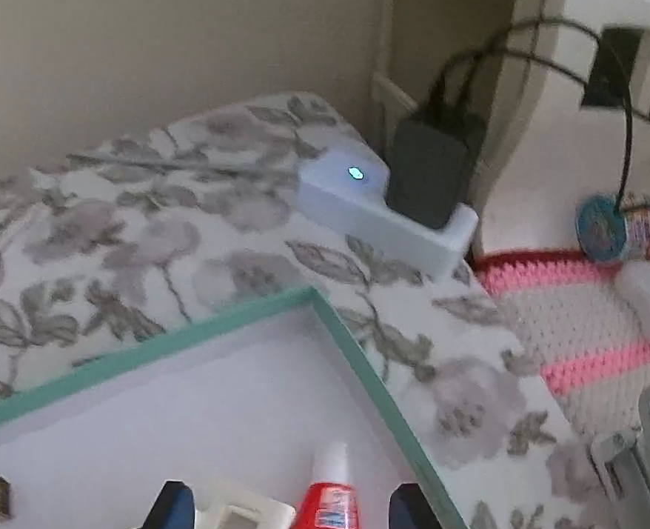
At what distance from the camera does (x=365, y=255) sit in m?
0.294

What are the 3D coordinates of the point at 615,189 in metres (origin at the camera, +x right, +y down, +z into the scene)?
(0.235, -0.075, 0.316)

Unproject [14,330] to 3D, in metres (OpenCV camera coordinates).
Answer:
(-0.193, 0.031, 0.236)

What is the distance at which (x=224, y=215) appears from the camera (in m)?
0.312

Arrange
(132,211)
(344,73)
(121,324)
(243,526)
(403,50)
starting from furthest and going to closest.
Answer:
(344,73), (403,50), (132,211), (121,324), (243,526)

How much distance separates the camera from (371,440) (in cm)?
20.3

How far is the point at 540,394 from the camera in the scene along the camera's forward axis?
23.0 cm

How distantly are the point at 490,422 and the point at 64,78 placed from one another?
45.2cm

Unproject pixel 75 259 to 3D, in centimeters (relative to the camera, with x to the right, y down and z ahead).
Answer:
(-16.9, -1.1, 28.0)

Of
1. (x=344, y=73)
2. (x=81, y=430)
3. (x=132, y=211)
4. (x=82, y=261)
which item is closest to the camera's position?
(x=81, y=430)

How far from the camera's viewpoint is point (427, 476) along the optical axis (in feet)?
0.563

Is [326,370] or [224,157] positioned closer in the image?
[326,370]

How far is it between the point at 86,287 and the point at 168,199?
9.5 cm

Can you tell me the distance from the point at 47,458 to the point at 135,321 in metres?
0.094

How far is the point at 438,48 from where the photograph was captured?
0.418 metres

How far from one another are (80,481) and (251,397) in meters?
0.096

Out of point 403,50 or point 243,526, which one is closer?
point 243,526

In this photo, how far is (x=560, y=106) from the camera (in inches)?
9.41

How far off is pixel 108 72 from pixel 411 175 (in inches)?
12.56

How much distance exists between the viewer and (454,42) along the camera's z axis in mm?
395

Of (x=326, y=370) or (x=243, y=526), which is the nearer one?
(x=243, y=526)

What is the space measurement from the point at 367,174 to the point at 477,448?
187mm

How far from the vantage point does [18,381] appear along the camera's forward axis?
0.214m
